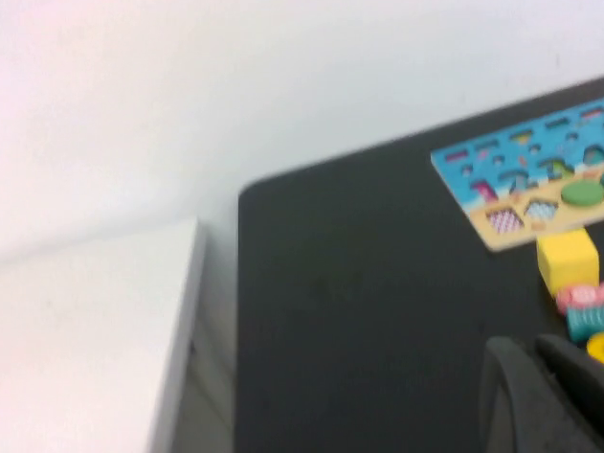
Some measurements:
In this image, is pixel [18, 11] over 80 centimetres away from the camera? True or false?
False.

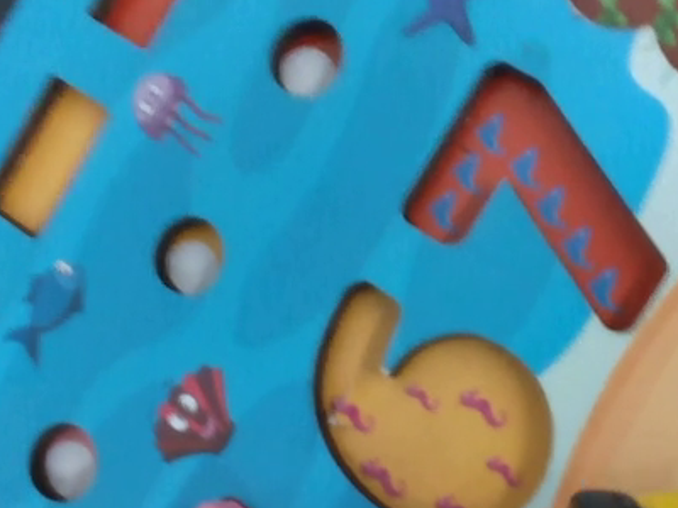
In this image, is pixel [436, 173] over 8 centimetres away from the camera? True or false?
True.

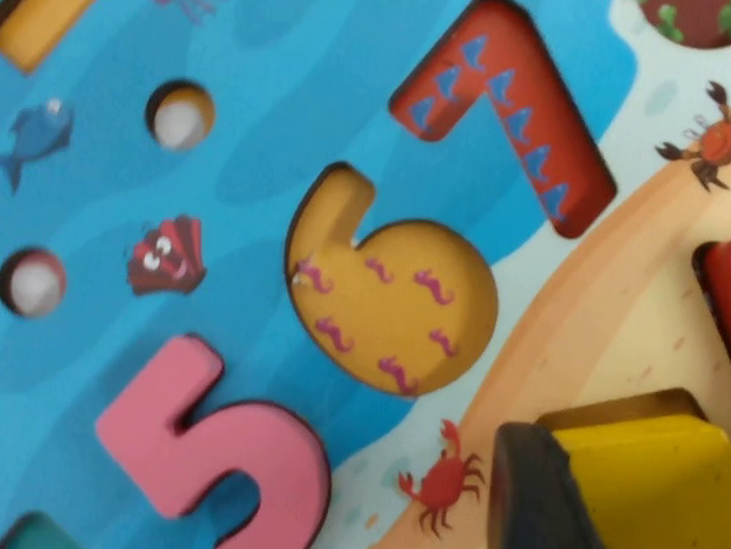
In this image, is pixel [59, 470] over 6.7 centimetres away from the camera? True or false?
True.

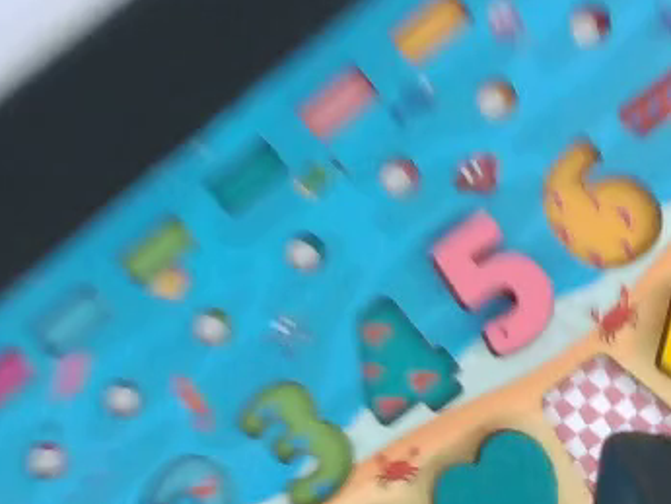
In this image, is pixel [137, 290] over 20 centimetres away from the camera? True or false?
True.

